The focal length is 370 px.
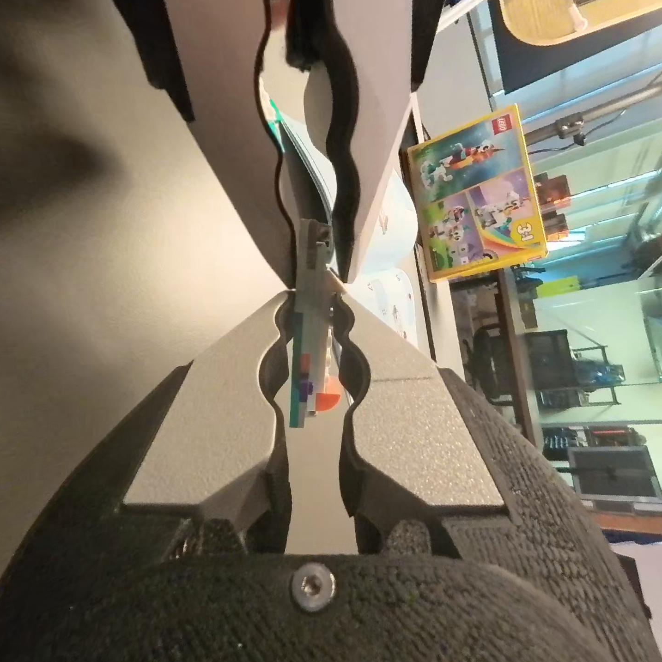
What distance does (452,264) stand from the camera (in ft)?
1.648

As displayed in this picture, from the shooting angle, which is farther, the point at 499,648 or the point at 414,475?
the point at 414,475

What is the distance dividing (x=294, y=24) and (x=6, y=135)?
0.317 feet

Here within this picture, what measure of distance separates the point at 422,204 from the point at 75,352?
19.31 inches

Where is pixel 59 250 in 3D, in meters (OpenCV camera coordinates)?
(-0.088, -0.026, 0.116)

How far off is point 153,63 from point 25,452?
11.0 cm

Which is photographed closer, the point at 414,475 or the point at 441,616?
the point at 441,616

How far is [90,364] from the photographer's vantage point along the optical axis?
4.67 inches

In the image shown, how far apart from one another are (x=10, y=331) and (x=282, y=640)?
0.108 metres

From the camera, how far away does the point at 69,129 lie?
0.125 meters

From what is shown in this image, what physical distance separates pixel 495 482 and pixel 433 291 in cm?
48.0

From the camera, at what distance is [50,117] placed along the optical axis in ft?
0.395

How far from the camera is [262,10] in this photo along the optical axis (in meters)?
0.095

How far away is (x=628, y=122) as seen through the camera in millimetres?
4221

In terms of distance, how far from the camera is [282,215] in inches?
4.69

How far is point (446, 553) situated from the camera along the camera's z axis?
0.062 metres

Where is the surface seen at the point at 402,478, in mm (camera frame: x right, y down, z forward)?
(13, 27, 69)

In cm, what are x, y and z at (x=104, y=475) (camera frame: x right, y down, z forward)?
(-4.2, 2.7, 6.8)

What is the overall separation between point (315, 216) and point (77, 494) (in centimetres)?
23.4

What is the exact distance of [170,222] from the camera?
0.511 ft
